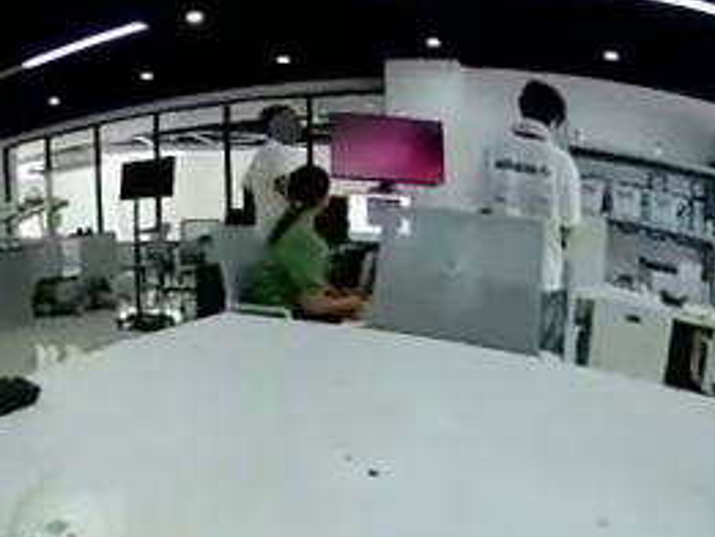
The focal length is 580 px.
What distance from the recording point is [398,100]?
503.3 centimetres

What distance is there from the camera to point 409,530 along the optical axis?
0.39 metres

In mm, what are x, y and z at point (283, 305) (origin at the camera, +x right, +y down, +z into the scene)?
(-305, 155, 2372)

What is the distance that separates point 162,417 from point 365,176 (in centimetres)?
256.2

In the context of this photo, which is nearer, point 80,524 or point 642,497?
point 80,524

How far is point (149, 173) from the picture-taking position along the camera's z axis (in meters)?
4.20

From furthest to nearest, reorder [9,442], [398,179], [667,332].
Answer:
[398,179]
[667,332]
[9,442]

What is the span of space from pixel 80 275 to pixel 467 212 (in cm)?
407.6

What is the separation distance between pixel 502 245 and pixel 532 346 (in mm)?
278

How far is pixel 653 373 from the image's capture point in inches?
98.85

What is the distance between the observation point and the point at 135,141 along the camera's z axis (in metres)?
5.36

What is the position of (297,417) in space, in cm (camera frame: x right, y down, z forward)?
(-6.3, 15.9, 59.8)

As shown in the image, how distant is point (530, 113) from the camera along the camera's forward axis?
239.6 centimetres

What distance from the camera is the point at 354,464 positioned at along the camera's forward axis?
49.2 cm

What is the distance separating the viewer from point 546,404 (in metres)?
0.74

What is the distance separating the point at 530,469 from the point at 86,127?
231.28 inches

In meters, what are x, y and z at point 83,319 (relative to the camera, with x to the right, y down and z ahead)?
(-2.377, 0.384, 4.646)

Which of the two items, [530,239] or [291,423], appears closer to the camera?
[291,423]

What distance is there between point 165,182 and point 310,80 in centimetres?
215.7

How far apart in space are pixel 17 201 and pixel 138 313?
1763mm

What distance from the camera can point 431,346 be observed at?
102.4cm

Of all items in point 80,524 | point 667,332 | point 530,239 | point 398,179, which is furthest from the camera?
point 398,179

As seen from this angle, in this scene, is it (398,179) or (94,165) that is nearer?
(398,179)
